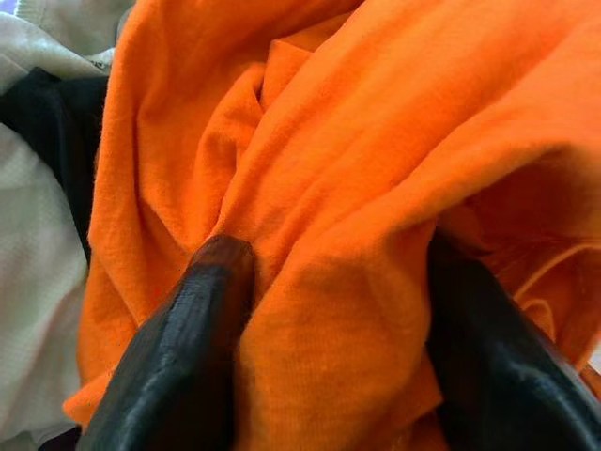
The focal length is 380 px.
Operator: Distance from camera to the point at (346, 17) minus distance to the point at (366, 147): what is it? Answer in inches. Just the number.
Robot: 1.4
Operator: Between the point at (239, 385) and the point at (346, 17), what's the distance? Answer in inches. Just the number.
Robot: 3.9
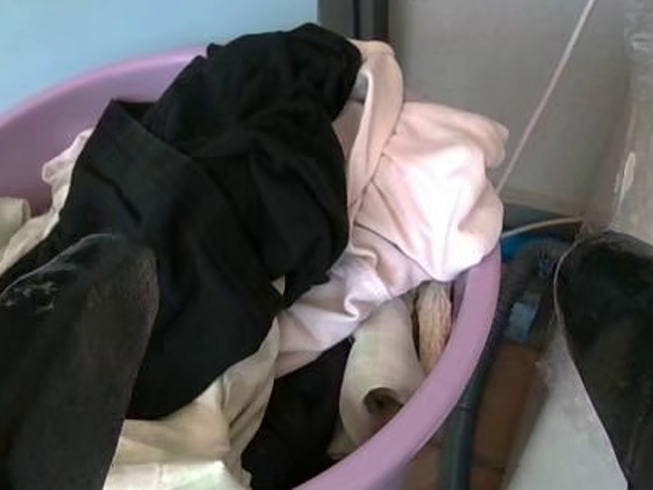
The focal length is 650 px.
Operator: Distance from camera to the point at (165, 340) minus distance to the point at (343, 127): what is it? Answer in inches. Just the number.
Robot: -3.1
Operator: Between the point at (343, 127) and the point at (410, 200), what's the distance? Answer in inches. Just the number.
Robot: 2.5
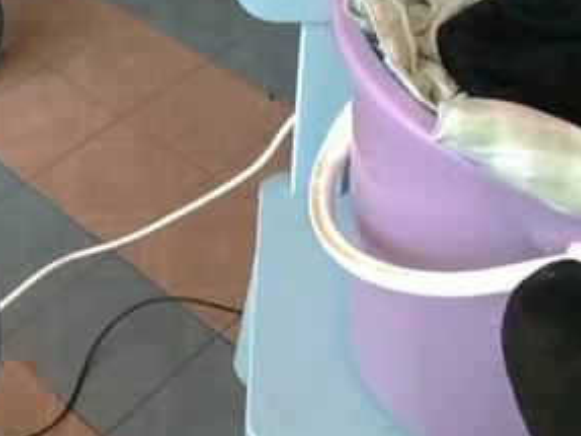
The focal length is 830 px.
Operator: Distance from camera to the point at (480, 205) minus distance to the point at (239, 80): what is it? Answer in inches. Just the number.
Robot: -37.7
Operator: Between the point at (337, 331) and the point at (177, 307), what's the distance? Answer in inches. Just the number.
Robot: 16.6
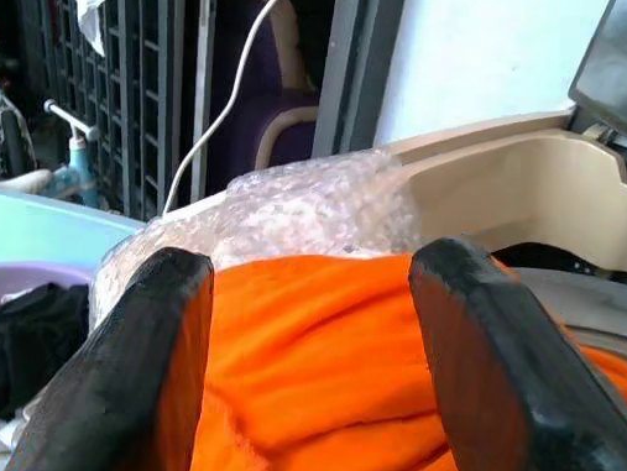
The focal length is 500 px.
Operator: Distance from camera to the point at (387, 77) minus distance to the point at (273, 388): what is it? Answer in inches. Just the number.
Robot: 24.8
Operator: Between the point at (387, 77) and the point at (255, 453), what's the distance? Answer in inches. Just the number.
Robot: 28.3
